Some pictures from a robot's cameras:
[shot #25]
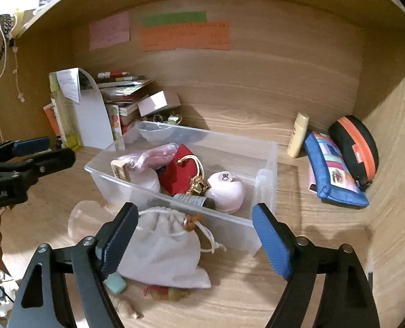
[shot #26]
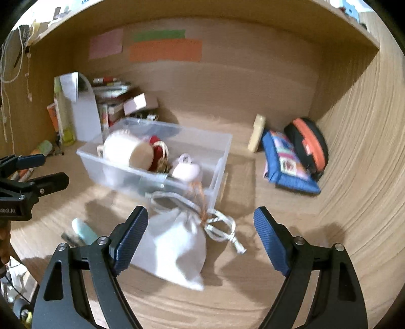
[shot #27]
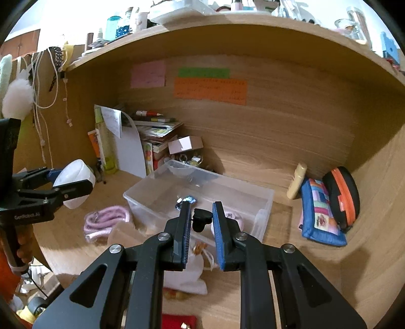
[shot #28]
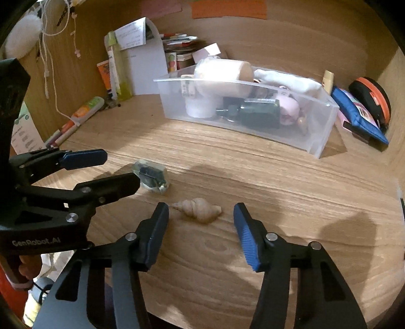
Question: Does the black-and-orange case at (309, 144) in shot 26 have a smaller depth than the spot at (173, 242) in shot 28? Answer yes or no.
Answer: no

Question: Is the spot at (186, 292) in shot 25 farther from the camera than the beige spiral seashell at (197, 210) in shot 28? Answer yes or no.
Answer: yes

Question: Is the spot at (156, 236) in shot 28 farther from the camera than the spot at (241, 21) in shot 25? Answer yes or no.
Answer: no

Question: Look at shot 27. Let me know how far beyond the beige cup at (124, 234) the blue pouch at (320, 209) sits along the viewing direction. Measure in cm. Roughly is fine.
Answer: 3 cm

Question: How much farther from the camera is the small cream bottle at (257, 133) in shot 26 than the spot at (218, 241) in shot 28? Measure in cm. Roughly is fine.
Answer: 25 cm

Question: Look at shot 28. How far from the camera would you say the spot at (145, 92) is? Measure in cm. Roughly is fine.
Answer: 38 cm

